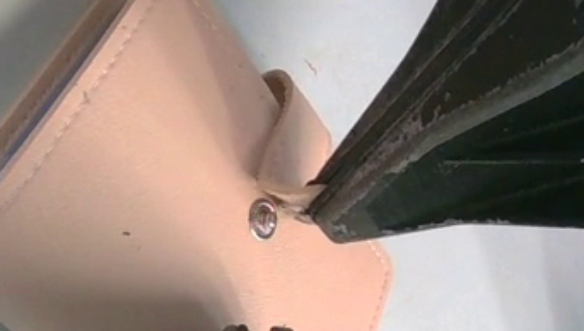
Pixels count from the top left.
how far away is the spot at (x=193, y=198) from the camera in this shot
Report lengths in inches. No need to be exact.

6 inches.

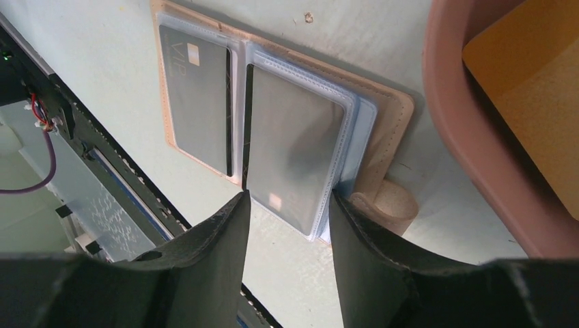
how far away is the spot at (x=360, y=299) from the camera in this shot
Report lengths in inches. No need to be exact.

3 inches.

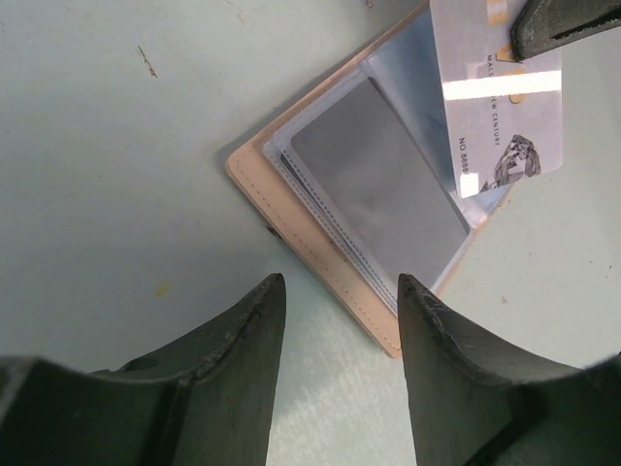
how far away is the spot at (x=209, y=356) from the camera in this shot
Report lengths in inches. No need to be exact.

3 inches.

